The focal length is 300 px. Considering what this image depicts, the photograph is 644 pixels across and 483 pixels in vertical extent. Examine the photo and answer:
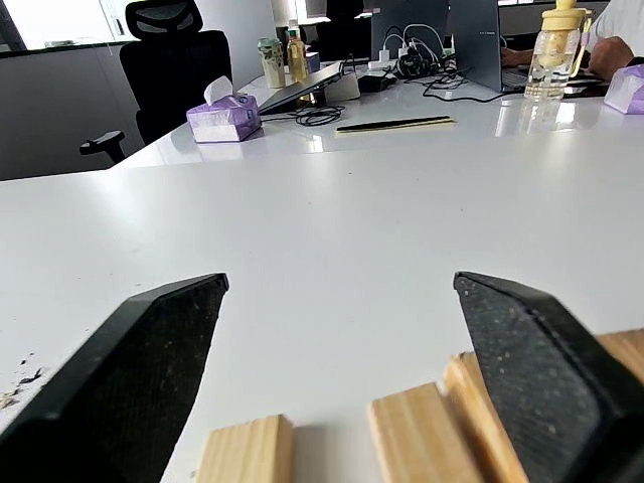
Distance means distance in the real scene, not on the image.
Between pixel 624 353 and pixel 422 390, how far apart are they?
0.298ft

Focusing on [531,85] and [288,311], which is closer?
[288,311]

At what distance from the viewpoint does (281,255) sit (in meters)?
0.294

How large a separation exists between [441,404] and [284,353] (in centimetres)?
10.1

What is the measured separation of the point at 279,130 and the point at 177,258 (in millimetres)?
505

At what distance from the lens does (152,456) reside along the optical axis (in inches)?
2.47

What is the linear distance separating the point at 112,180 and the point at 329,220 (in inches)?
16.54

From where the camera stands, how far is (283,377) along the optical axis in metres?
0.185

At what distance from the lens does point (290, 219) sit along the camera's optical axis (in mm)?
352

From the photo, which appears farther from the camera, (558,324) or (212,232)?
(212,232)

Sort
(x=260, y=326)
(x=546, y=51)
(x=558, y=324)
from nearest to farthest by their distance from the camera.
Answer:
(x=558, y=324), (x=260, y=326), (x=546, y=51)

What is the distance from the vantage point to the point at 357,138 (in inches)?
23.45

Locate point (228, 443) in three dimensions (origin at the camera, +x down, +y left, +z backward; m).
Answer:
(0.082, 0.046, -0.138)

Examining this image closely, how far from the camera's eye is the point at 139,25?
112.5 cm

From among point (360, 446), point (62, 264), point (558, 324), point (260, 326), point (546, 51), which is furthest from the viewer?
point (546, 51)

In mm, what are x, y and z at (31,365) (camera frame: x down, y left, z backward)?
(73, 207, -209)

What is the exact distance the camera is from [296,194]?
406mm

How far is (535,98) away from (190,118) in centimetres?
70.8

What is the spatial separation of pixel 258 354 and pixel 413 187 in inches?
11.43

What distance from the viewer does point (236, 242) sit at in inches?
12.66

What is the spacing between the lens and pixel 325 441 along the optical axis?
0.493 feet

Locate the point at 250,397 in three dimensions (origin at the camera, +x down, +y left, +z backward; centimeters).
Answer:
(7.9, 4.6, -17.6)
